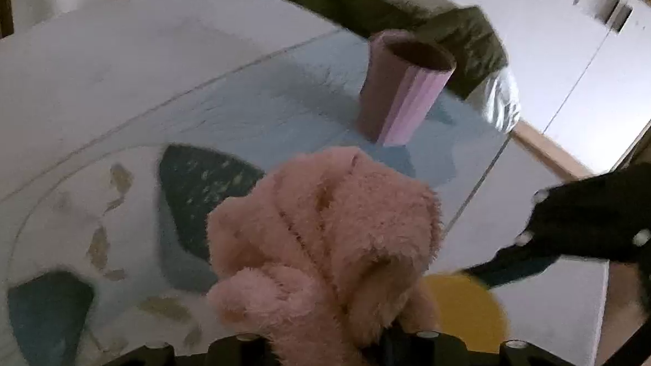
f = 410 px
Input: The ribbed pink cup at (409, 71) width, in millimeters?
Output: 71
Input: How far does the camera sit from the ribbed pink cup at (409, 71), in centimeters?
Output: 34.5
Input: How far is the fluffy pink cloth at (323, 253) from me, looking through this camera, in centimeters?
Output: 12.4
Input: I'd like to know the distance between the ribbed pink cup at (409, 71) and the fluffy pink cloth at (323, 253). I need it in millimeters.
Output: 271
